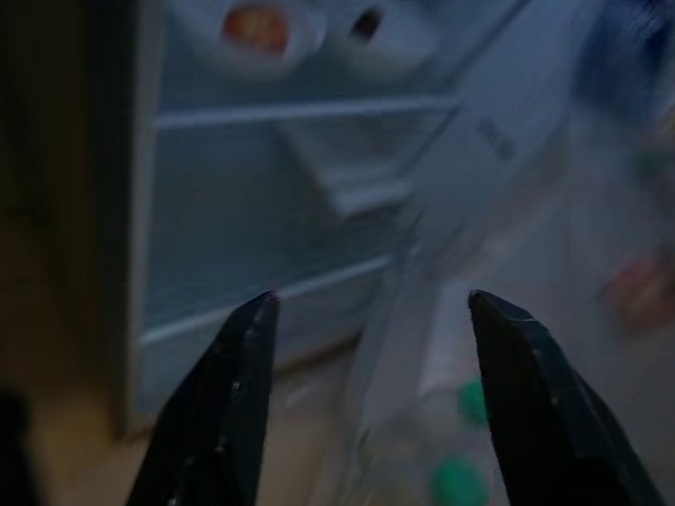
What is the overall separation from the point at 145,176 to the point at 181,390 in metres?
0.228

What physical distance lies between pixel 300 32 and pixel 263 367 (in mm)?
419

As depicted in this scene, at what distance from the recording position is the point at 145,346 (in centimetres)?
49.6

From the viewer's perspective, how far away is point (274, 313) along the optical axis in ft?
0.357

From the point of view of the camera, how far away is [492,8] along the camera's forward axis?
0.520 m

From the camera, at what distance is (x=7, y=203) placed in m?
0.880

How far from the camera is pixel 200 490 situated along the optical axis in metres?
0.067

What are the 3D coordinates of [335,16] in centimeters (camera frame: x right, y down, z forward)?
(-0.1, -23.1, 46.5)

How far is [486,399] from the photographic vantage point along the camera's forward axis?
10.3cm

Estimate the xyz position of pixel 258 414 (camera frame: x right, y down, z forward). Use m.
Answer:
(-0.015, 0.030, 0.088)

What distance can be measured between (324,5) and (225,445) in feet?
1.526

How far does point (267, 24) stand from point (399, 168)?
308mm

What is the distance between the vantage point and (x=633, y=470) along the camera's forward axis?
6.2 cm

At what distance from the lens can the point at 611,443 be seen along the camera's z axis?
0.065 m

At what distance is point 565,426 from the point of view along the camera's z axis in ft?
0.221

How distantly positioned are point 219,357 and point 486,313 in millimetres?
57

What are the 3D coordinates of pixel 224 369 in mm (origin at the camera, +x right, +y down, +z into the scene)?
(-19, 20, 80)
